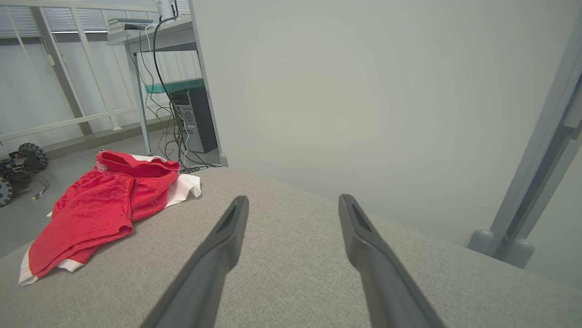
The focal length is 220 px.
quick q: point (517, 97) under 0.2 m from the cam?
Nope.
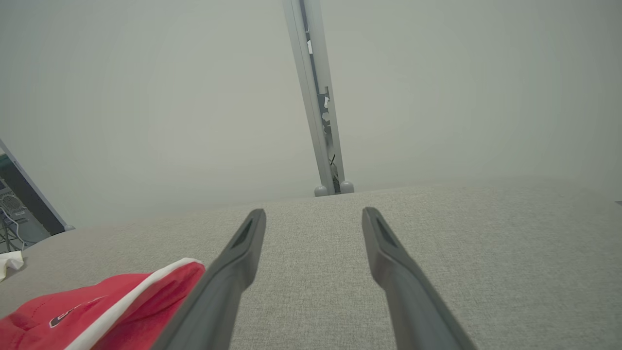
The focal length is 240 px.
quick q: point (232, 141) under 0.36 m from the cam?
Nope.
